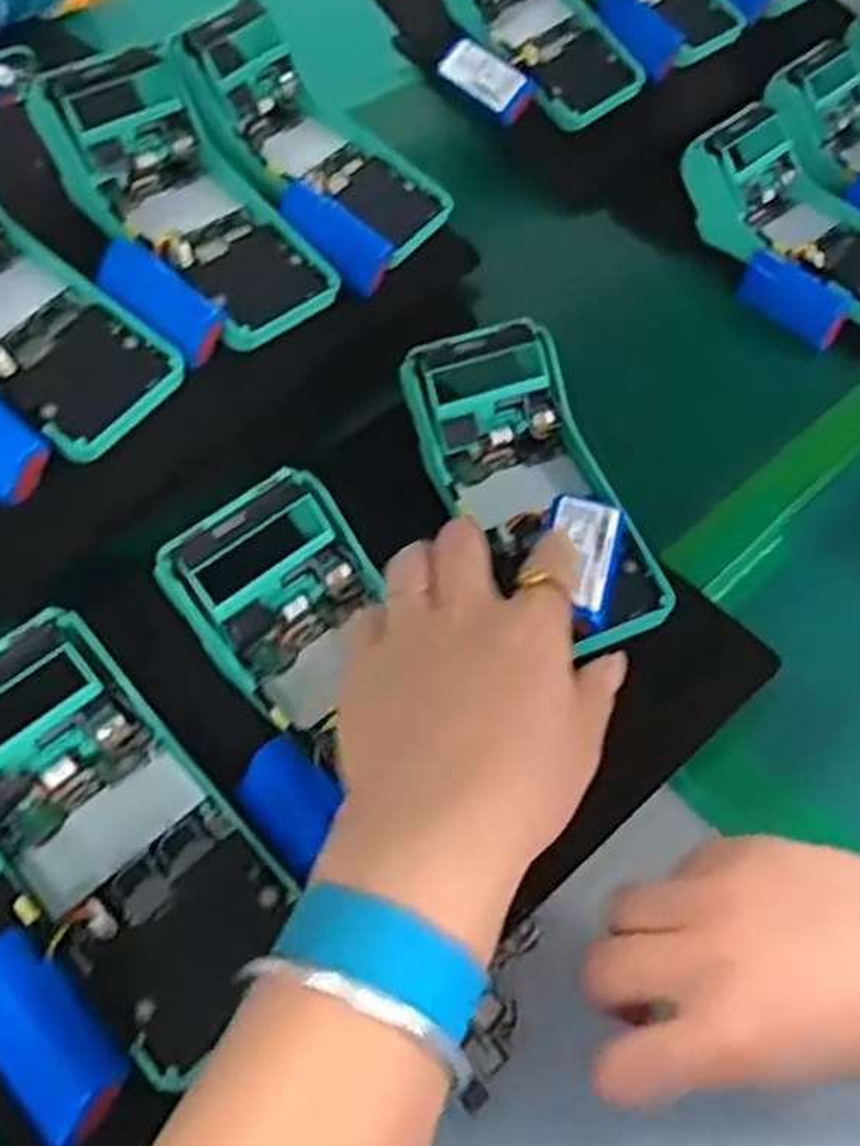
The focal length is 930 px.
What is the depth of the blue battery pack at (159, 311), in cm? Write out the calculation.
Edges: (106, 251), (216, 348)
True size ~ 7.6 cm
Size in pixels = sqrt((216 - 106)**2 + (348 - 251)**2) = 147 px
Depth = focal length * true size / size in pixels = 930 * 7.6 / 147 = 48.1 cm
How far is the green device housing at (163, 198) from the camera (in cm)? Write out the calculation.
Edges: (57, 68), (269, 343)
True size ~ 19.2 cm
Size in pixels = sqrt((269 - 57)**2 + (343 - 68)**2) = 347 px
Depth = focal length * true size / size in pixels = 930 * 19.2 / 347 = 51.5 cm
